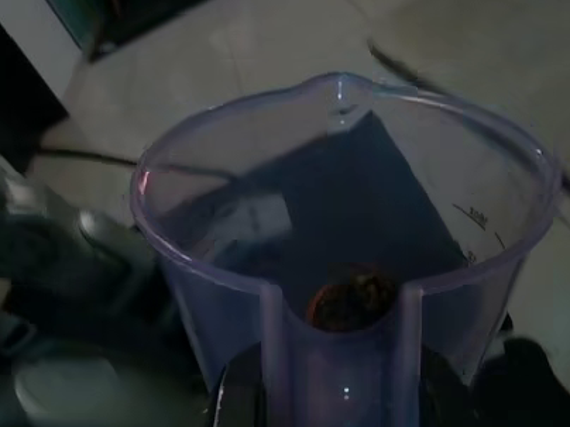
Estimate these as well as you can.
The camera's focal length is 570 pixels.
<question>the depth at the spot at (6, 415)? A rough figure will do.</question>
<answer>31 cm</answer>
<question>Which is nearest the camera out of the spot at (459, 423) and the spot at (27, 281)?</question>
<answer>The spot at (459, 423)</answer>
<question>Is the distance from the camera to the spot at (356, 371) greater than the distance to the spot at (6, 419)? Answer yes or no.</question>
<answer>No</answer>
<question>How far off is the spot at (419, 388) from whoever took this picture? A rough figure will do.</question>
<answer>8 cm</answer>
